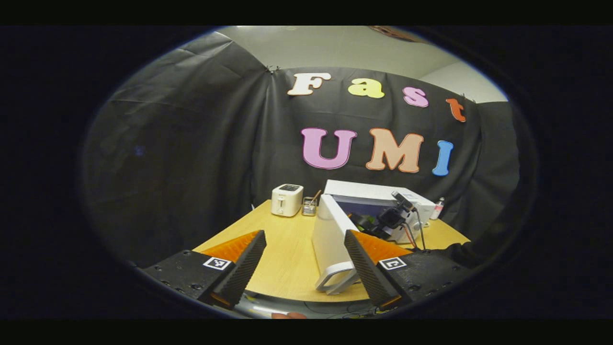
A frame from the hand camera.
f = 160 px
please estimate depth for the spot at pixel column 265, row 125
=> Roughly 858 mm.
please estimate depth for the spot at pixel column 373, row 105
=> Roughly 759 mm.
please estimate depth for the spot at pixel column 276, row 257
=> Roughly 424 mm.
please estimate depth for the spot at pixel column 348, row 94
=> Roughly 765 mm.
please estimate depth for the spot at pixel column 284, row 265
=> Roughly 390 mm.
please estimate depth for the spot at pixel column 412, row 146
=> Roughly 758 mm.
